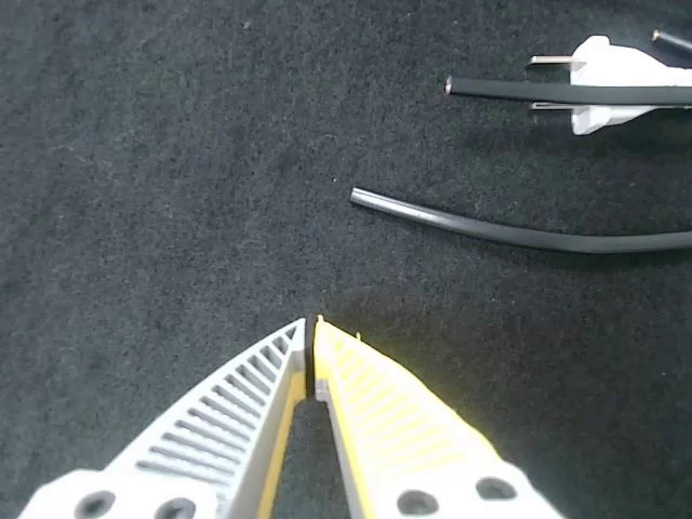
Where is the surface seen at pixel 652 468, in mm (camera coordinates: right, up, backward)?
(86, -58, -132)

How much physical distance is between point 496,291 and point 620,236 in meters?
0.038

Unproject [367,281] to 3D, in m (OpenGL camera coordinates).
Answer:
(0.009, -0.008, -0.141)

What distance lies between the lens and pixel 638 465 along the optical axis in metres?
0.133

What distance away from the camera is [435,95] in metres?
0.147

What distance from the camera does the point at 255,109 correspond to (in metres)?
0.149

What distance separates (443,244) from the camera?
142mm

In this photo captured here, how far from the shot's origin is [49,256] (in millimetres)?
146

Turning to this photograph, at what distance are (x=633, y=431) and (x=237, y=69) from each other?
6.03 inches

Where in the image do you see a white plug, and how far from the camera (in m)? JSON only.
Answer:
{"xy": [611, 79], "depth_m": 0.134}

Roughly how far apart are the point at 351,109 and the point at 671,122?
3.67 inches

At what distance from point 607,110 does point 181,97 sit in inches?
4.83

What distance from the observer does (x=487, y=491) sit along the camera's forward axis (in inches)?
2.96

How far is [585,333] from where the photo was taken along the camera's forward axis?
13.7cm

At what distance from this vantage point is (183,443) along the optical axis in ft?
0.281

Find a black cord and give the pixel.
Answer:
[519, 234]
